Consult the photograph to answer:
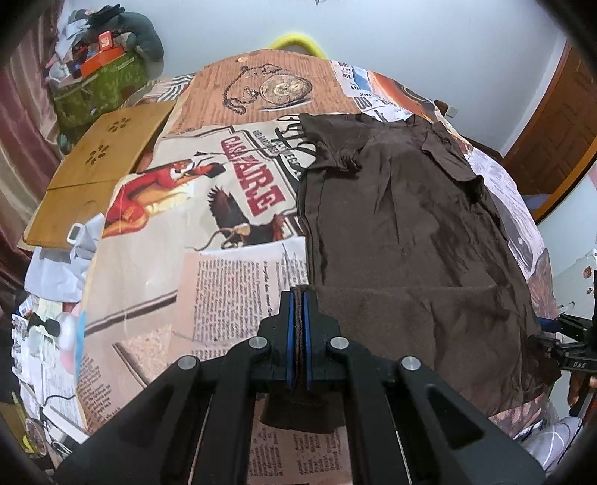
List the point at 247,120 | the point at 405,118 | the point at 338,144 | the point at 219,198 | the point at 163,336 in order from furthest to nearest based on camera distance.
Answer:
the point at 247,120 > the point at 405,118 > the point at 338,144 > the point at 219,198 > the point at 163,336

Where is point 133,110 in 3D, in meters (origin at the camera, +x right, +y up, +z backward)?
(-0.523, 0.413, -0.493)

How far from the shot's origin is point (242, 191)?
25.0 cm

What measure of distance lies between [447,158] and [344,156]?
19.5cm

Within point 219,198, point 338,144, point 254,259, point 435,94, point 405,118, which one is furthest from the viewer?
point 435,94

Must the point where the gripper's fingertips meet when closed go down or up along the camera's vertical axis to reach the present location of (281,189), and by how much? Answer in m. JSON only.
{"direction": "up", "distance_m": 0.092}

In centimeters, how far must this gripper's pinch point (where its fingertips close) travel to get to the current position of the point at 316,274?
5.8

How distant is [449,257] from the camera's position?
0.680 ft

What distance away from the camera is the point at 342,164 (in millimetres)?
251

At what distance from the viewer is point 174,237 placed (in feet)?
0.72

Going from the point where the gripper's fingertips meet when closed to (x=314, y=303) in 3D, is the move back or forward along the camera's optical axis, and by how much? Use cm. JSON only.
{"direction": "back", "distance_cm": 2.8}

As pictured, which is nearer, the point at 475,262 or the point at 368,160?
the point at 475,262

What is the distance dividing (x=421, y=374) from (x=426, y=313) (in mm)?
105

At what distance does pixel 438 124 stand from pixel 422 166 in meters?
0.18

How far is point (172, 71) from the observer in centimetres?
103.7

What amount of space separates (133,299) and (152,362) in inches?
2.75

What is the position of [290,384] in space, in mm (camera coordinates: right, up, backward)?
(-3, -47, -65)

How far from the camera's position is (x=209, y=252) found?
21.5 centimetres

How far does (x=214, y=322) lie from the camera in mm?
167

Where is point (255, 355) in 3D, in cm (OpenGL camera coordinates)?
(-1.5, -3.9, -7.1)

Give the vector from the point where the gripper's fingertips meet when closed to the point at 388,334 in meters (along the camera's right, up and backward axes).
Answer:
(0.061, -0.028, -0.007)

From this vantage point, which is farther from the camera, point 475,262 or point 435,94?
point 435,94

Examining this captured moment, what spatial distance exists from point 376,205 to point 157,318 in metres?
0.24

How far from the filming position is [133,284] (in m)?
0.18

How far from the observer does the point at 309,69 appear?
54.0cm

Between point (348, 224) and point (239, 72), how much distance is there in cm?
55.9
